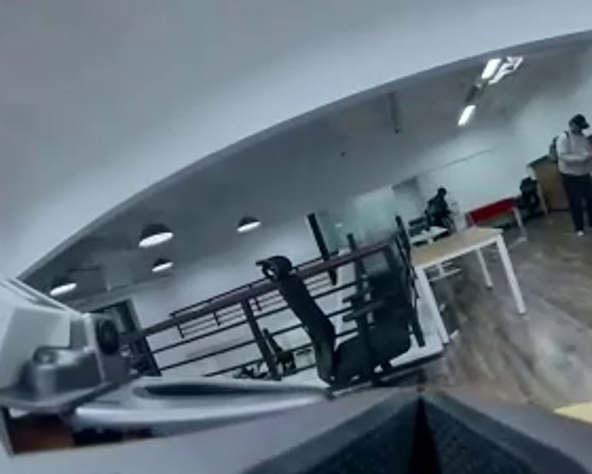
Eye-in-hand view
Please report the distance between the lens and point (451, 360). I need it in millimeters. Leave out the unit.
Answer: 2141
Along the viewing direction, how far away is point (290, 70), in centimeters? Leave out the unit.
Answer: 255.7
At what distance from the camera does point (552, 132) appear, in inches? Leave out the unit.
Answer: 167.8
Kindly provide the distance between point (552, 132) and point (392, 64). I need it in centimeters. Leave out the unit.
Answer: 427.4
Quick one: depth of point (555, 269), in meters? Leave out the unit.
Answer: 2.740
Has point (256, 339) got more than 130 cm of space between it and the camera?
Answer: Yes.
